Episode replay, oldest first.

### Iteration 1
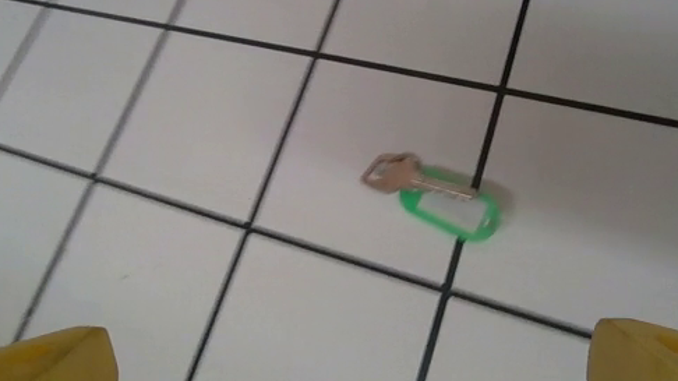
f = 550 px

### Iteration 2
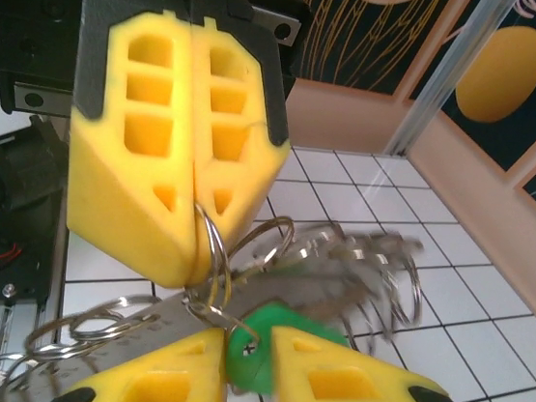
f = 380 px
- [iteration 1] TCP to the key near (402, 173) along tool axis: 16.1 cm
